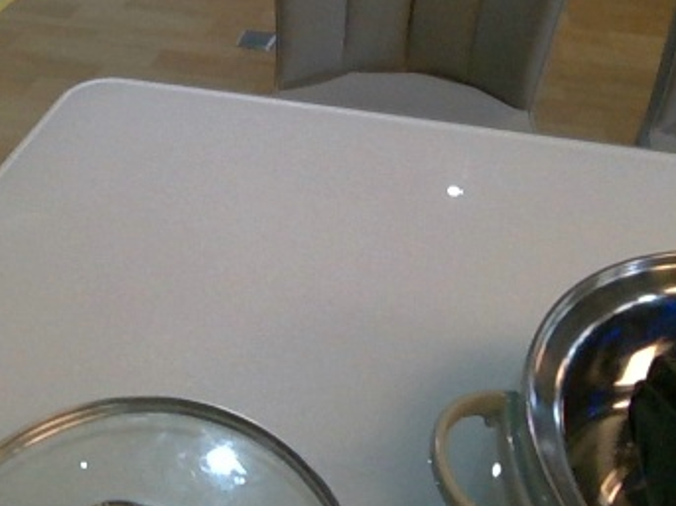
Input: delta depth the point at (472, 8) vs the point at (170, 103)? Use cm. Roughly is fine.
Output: 58
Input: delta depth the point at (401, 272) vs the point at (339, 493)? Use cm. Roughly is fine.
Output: 15
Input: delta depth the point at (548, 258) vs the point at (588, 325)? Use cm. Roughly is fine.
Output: 26
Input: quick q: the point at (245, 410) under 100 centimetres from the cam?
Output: Yes
